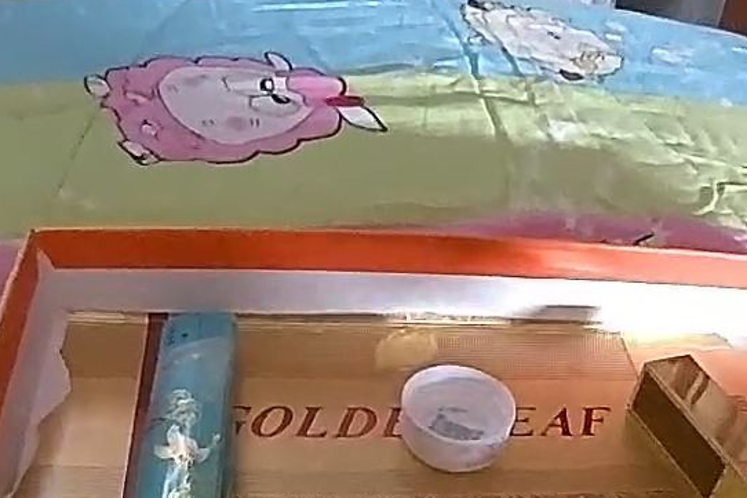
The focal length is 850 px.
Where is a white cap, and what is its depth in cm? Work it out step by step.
Position in the image: (459, 415)
Opposite edges: (399, 411), (513, 427)
Size in pixels = sqrt((513 - 399)^2 + (427 - 411)^2) = 115 px
Real size ≈ 3.0 cm
Depth = focal length * real size / size in pixels = 850 * 3.0 / 115 = 22.2 cm
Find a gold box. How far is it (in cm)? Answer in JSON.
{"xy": [710, 429], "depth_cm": 22.2}
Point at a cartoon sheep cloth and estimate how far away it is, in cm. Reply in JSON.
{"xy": [232, 109], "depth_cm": 35.0}
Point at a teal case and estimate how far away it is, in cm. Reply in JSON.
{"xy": [179, 457], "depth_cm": 19.3}
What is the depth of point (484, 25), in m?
0.459
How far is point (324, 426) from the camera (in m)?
0.227
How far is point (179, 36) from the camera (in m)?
0.402
